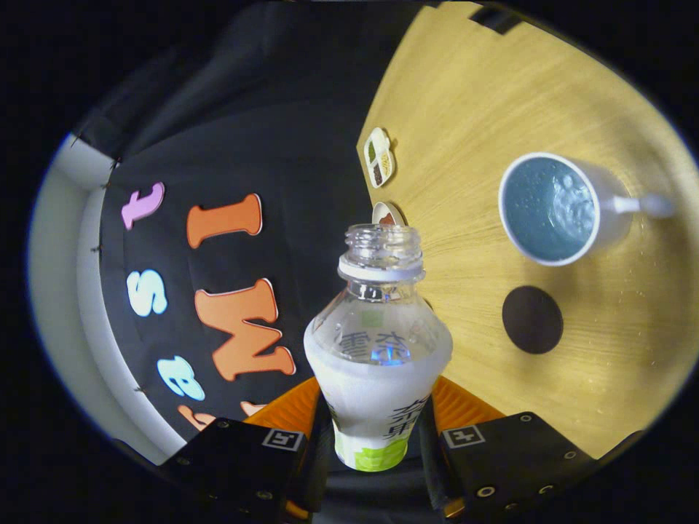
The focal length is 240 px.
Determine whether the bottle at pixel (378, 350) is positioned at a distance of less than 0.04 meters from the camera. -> No
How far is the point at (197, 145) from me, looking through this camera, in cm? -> Somewhere near 77.6 centimeters.
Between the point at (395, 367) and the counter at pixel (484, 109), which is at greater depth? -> I'd go with the counter at pixel (484, 109).
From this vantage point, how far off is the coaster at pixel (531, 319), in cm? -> Approximately 23.8 centimeters.
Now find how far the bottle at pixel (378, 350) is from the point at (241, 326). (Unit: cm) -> Best guess: 75.5 centimeters.
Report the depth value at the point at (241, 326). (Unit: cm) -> Roughly 70.5 centimeters from the viewpoint.
